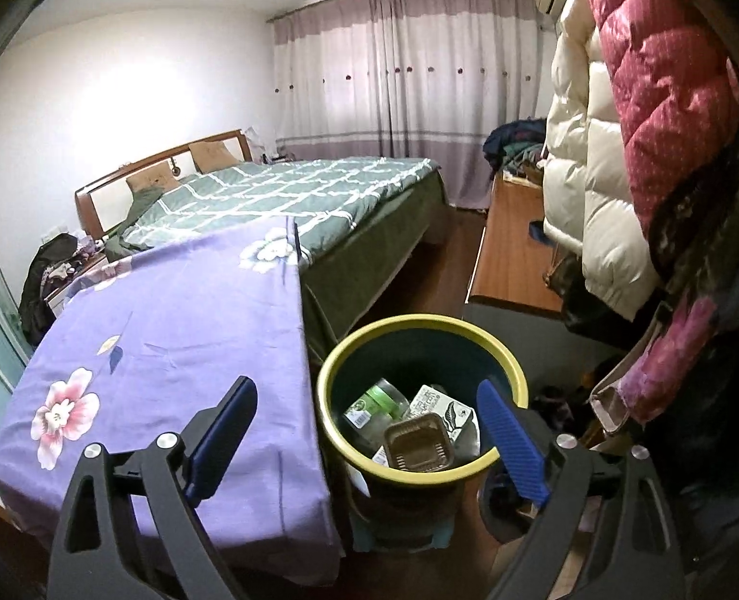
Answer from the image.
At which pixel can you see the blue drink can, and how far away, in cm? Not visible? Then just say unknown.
unknown

Looking at this photo, is the spot at [359, 247] farther from the camera than the green label? Not visible? Then just say unknown.
Yes.

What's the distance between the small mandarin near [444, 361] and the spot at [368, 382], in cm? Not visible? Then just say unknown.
unknown

Now determine: the spot at [493, 227] or the wooden desk, which is farther from the camera? Not visible? Then just say unknown.
The spot at [493, 227].

